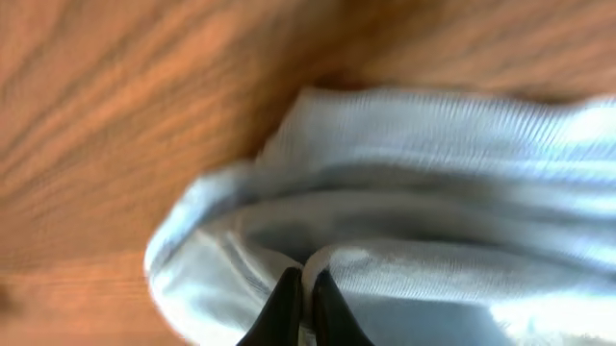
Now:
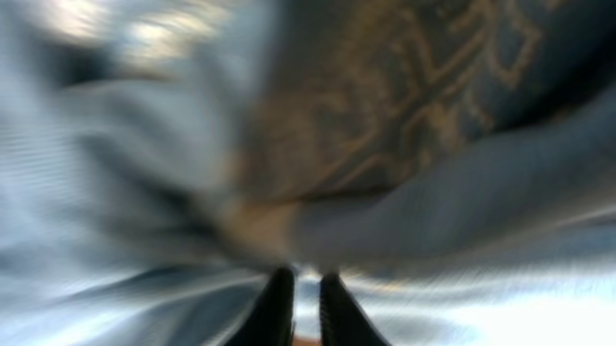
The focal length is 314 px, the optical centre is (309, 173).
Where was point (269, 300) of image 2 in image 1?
on the gripper
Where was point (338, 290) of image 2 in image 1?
on the gripper
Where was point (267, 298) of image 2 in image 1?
on the gripper
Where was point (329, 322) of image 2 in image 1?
on the gripper
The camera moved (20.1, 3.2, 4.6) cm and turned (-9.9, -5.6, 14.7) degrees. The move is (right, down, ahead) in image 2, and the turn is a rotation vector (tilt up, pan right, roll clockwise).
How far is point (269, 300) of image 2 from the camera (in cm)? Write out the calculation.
Match in image 1: it moves with the camera, so can't triangulate
Depth ≈ 7.1 cm
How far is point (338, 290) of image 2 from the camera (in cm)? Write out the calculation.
Match in image 1: it moves with the camera, so can't triangulate
Depth ≈ 7.7 cm
